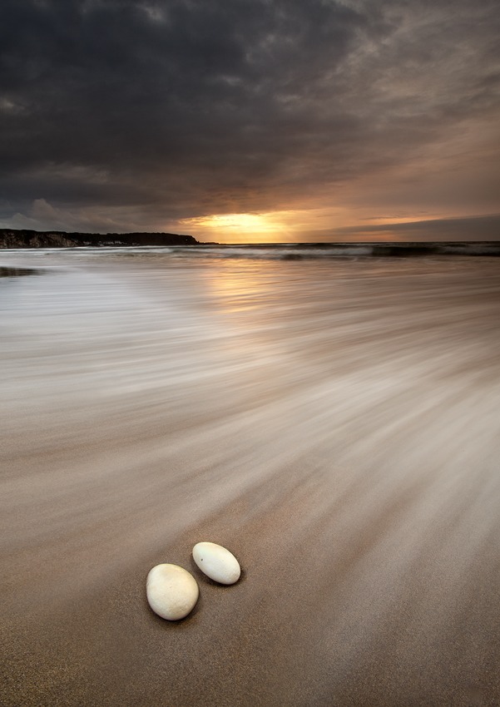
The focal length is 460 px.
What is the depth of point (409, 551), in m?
1.03
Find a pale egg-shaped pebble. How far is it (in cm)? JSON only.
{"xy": [171, 591], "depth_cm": 87.7}
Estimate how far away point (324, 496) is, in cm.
119.4
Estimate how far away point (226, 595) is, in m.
0.91
